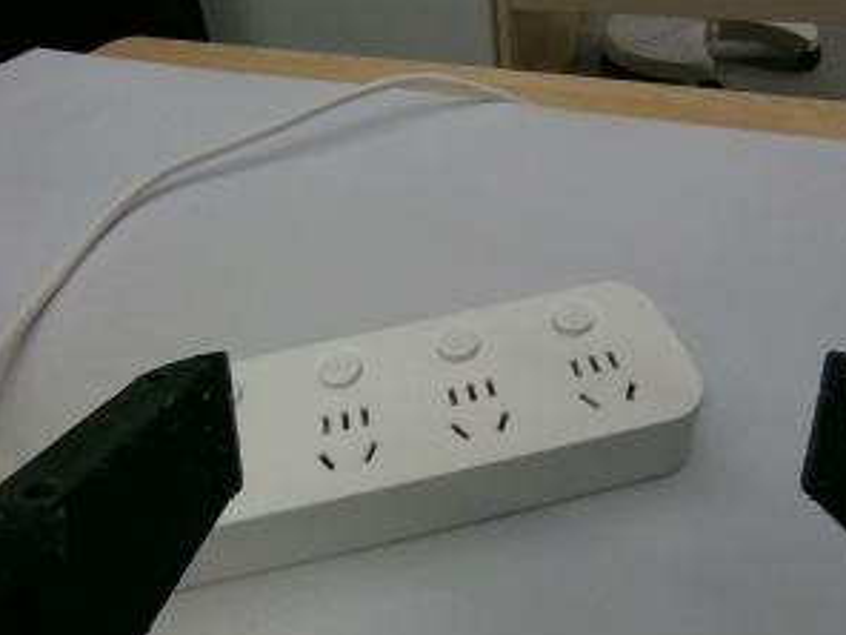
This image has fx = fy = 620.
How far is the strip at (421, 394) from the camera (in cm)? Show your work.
Real size ≈ 7.2 cm
Edges: (406, 323), (450, 524)
Size in pixels = √((450 - 406)² + (524 - 323)²) = 206 px
Depth = focal length × real size / size in pixels = 620 × 7.2 / 206 = 21.7 cm
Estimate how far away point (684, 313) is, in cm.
25.9
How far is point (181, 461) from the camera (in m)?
0.079
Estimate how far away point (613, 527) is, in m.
0.196
